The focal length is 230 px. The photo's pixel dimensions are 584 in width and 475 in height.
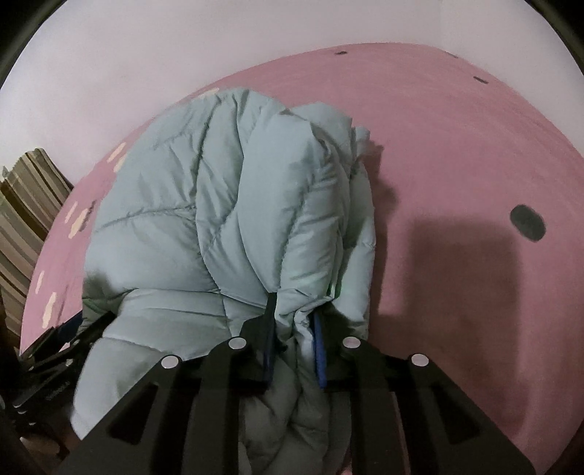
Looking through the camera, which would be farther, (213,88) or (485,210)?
(213,88)

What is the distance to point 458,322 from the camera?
0.099 metres

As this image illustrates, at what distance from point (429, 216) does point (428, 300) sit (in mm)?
63

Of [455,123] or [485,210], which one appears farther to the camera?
[455,123]

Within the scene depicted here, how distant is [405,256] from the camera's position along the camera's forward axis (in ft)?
0.429

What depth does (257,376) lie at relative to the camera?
2.45 inches

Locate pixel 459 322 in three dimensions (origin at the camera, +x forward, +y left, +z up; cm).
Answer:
(9.9, -9.7, -4.5)

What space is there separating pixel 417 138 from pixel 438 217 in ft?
0.343

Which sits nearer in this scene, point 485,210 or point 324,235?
point 324,235

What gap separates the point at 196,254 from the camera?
0.124 metres

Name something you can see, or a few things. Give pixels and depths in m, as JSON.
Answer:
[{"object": "pink bedspread", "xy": [474, 164], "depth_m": 0.151}, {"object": "jacket", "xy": [226, 204], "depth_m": 0.126}]

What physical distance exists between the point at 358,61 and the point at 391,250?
47.2 cm

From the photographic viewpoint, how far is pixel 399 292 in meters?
0.121

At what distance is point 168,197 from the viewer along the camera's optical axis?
12.3cm

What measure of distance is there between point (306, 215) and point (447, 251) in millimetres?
102

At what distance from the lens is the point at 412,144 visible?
18.2cm

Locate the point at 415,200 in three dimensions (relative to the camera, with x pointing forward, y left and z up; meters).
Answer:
(0.149, -0.092, 0.034)

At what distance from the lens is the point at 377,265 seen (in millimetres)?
133
